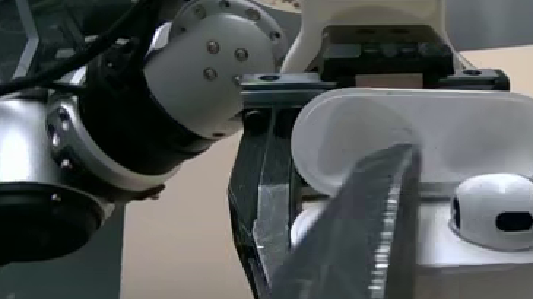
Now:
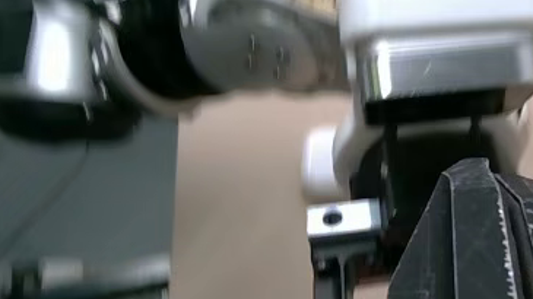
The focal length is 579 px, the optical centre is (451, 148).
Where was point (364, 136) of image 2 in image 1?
moved
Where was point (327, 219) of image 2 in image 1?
moved
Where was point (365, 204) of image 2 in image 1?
moved
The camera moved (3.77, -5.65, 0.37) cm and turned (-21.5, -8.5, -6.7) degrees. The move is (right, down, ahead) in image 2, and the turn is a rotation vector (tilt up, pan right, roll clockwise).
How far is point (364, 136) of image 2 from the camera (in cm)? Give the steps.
Same point in image 1: it moved, so can't triangulate
Depth ≈ 16.9 cm
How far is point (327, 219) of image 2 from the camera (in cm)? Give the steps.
Same point in image 1: it moved, so can't triangulate
Depth ≈ 16.2 cm
